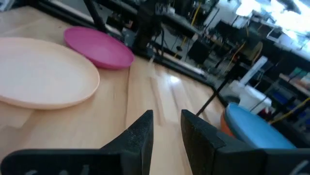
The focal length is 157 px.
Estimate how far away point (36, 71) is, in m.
0.272
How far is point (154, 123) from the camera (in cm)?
32.9
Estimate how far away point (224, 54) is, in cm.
420.8
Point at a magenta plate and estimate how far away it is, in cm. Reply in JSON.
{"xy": [99, 46], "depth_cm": 47.0}
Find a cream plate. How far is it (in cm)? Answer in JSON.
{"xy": [44, 73], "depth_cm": 27.8}
